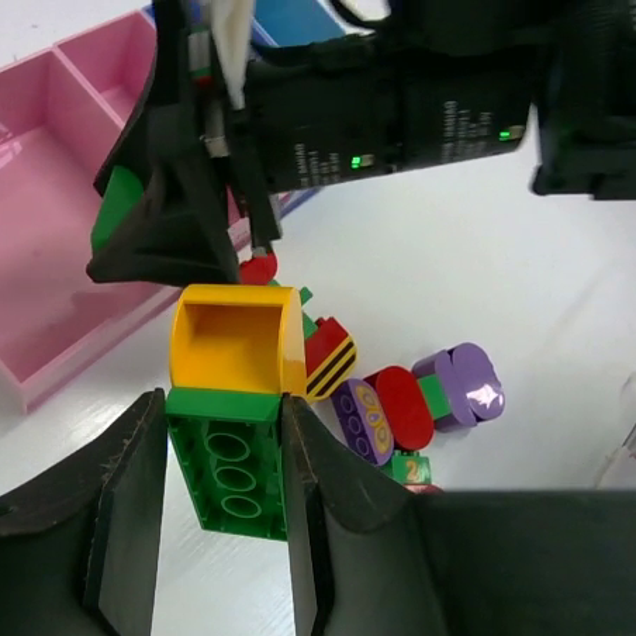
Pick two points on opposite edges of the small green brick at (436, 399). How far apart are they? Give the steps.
Physical size ≈ 3.1 cm
Edge pixels: (427, 376), (443, 416)
Size in the image = √((443 - 427)² + (416 - 376)²) = 43 px
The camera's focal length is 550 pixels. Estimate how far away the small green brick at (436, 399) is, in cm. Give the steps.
Distance = focal length × physical size / size in the image = 550 × 3.1 / 43 = 39.7 cm
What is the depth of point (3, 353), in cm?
34.0
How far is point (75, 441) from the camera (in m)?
0.342
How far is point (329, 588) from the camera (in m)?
0.068
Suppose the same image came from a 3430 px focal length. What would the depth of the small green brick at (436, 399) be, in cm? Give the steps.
Distance = focal length × physical size / size in the image = 3430 × 3.1 / 43 = 247.3 cm
